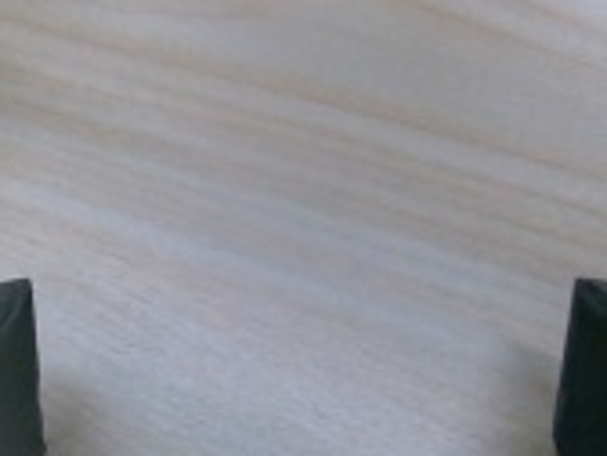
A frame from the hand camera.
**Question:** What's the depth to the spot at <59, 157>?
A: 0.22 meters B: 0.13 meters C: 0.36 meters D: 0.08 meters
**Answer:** B

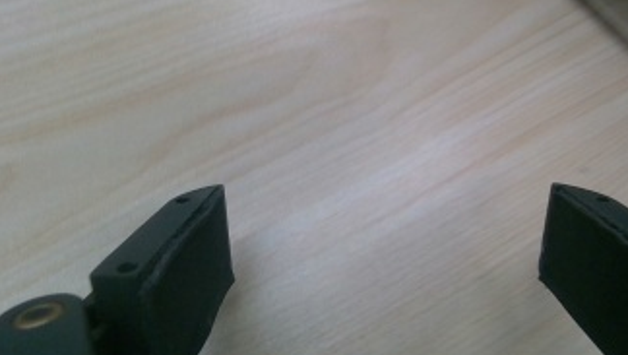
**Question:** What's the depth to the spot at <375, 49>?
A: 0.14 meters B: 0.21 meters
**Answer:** A

